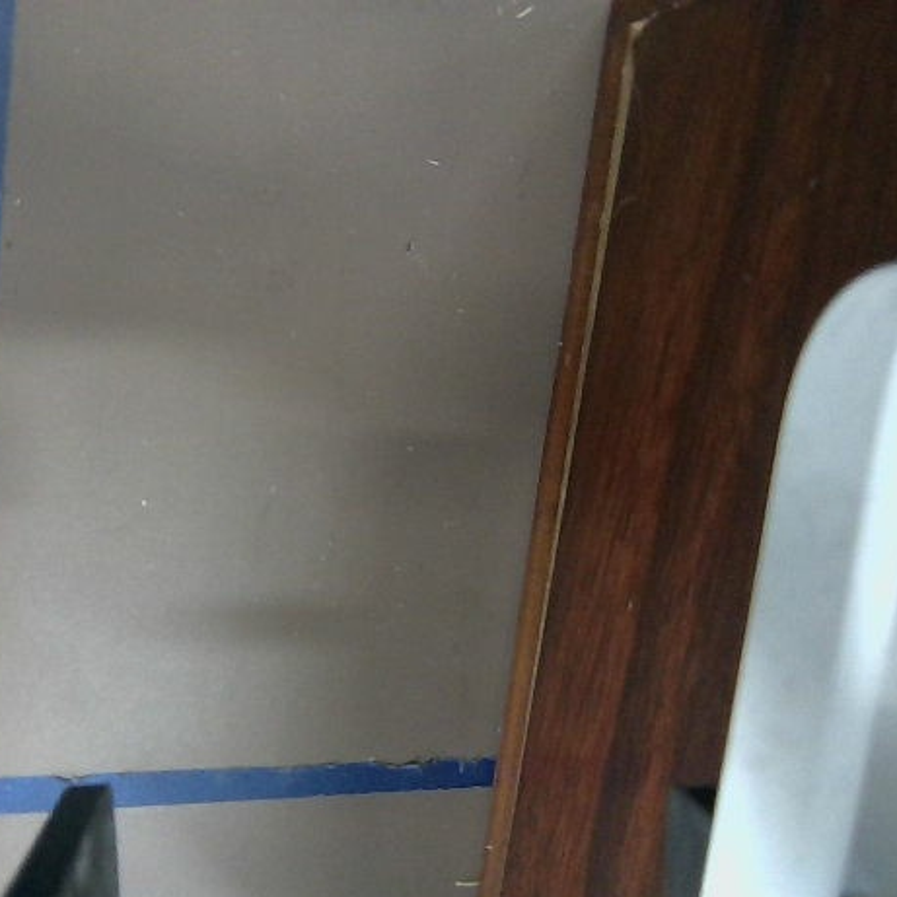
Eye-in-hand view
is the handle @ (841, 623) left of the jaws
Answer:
No.
